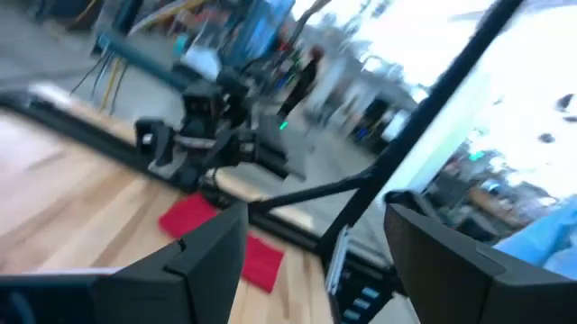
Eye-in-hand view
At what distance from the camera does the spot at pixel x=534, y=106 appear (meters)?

3.675m.

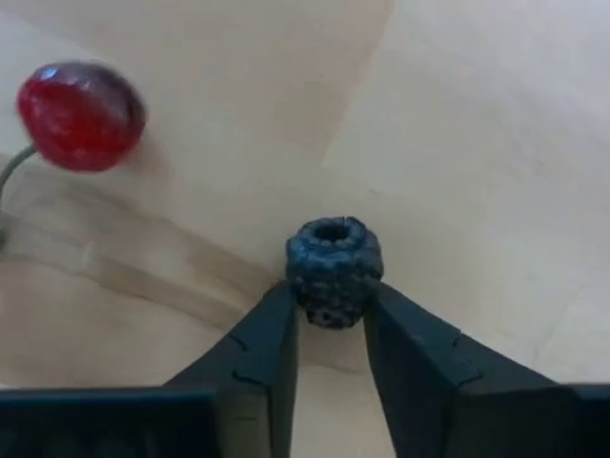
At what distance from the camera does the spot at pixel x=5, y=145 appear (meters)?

0.108m.

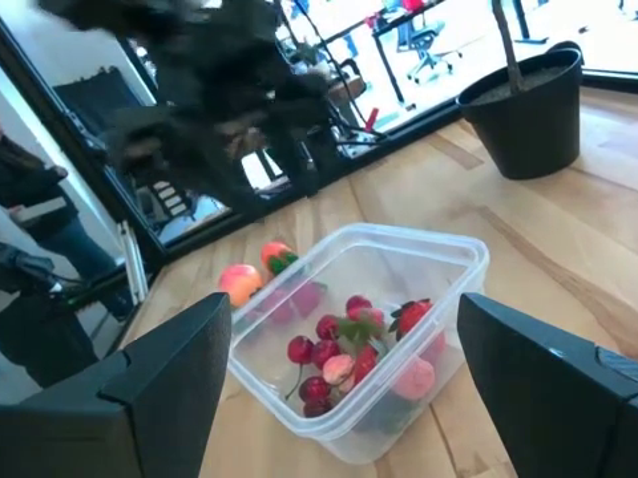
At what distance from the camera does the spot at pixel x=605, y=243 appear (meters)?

0.335m.

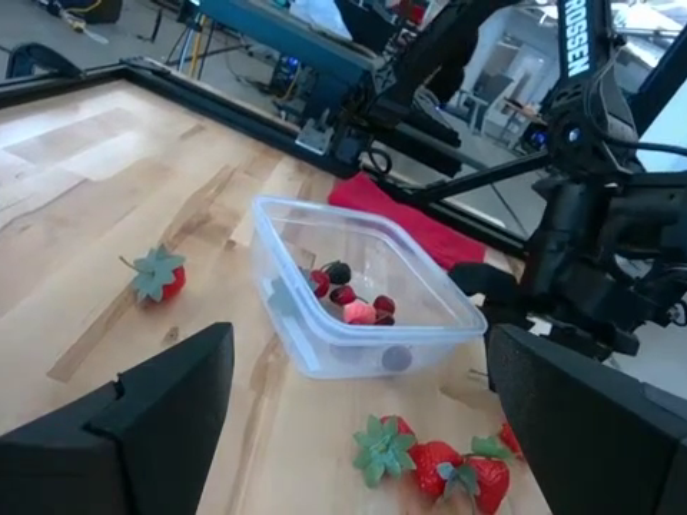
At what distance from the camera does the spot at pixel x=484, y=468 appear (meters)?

0.298m.

